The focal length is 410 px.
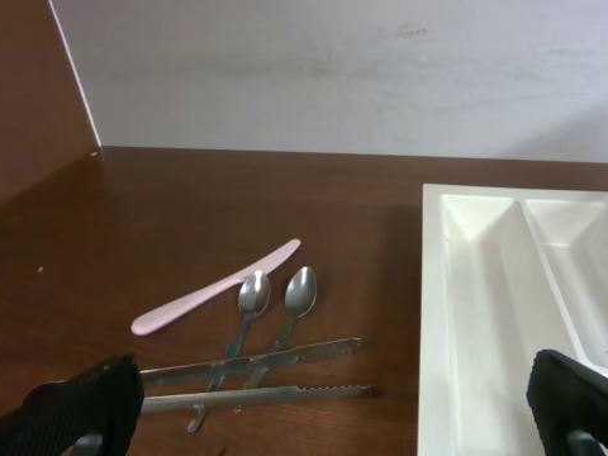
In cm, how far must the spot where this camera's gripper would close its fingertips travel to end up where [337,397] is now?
20.1

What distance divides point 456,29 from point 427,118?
0.116 m

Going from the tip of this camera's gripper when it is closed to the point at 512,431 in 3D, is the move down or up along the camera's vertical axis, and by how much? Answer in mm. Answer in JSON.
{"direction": "down", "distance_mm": 96}

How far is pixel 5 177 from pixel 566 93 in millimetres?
754

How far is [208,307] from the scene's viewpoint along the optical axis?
0.365 meters

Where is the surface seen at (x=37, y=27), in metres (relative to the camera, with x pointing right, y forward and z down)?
(-0.379, 0.617, -0.287)

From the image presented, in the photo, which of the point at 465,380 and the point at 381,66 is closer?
the point at 465,380

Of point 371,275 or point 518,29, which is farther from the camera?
point 518,29

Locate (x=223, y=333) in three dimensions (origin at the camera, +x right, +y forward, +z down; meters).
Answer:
(-0.064, 0.337, 0.085)

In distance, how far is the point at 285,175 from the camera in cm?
57.7

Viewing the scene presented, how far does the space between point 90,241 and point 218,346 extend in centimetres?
24.0

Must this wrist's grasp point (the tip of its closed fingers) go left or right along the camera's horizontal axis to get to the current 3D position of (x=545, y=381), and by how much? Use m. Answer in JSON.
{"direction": "right", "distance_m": 0.045}

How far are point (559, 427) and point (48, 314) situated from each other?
0.411 meters

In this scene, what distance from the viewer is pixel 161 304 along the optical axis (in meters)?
0.375

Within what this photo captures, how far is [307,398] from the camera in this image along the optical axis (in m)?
0.280

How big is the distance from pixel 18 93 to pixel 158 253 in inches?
14.05

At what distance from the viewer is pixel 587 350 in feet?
0.950

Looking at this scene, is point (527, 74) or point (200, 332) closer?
point (200, 332)

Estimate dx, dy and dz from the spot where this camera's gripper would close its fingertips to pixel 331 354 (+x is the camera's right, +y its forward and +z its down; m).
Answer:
(0.014, 0.215, 0.061)

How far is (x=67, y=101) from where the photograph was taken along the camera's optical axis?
0.672 m

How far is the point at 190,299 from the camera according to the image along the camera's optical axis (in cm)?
37.6

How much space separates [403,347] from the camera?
0.307 m

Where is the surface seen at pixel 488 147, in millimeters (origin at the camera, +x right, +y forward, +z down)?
(261, 561, -114)

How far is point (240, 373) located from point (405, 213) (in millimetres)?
262

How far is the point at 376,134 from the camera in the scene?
59.3cm

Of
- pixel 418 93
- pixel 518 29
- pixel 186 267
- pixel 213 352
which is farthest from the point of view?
pixel 418 93

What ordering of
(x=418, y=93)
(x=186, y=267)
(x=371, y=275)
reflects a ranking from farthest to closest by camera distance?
1. (x=418, y=93)
2. (x=186, y=267)
3. (x=371, y=275)
